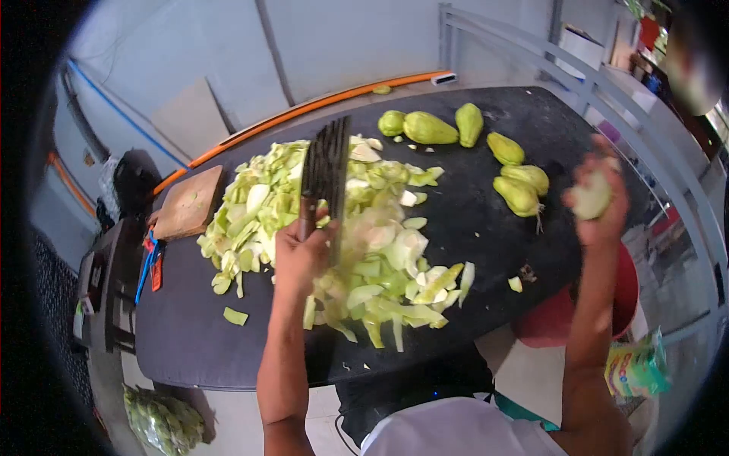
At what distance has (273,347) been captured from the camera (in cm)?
25.8

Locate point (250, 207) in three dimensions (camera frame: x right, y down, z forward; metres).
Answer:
(-0.317, -0.020, 0.480)

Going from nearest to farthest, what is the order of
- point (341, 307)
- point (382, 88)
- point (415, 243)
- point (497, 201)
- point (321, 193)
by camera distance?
point (321, 193), point (341, 307), point (415, 243), point (497, 201), point (382, 88)

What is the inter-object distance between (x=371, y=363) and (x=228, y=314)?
11.96 inches

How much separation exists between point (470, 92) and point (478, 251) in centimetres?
63.8

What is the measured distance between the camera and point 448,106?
0.74 meters

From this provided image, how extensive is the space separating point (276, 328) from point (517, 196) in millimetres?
477

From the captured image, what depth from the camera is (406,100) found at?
29.26 inches

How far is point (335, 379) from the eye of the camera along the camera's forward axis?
1.012ft

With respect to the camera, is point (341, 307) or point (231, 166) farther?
point (231, 166)

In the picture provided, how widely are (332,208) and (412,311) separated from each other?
0.676 feet

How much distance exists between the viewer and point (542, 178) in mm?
433

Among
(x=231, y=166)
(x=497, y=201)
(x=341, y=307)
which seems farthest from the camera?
(x=231, y=166)

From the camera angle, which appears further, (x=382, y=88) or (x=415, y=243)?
(x=382, y=88)

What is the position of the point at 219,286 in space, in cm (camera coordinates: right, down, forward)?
(-36.4, 15.5, 39.7)

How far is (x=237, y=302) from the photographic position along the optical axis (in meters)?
0.39

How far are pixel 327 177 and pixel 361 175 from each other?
7.37 inches

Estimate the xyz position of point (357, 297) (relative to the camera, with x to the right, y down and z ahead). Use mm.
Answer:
(-49, 135, 370)

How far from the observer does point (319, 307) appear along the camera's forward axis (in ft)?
1.22

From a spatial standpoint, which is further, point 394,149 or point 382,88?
point 382,88

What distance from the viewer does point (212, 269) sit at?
1.398 feet

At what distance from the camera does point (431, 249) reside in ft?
1.37

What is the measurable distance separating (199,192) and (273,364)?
1.902 ft
